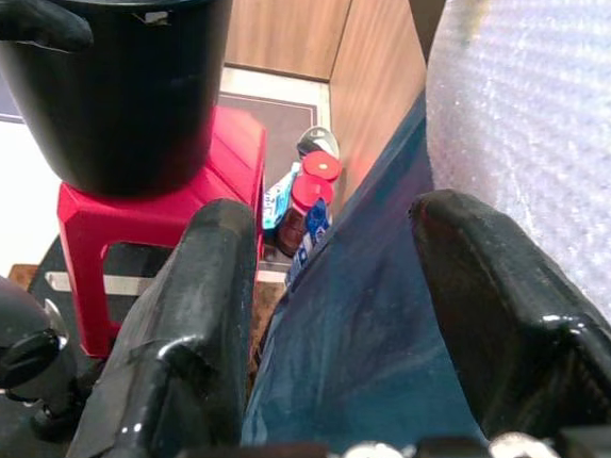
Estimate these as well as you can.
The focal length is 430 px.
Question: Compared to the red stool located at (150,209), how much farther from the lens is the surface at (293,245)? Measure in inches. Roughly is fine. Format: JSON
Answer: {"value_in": 16}

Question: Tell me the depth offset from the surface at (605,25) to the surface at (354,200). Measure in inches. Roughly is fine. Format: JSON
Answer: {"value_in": 15}

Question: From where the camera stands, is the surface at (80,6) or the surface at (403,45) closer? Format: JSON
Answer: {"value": "surface at (80,6)"}

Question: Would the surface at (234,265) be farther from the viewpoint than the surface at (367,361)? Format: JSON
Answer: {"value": false}

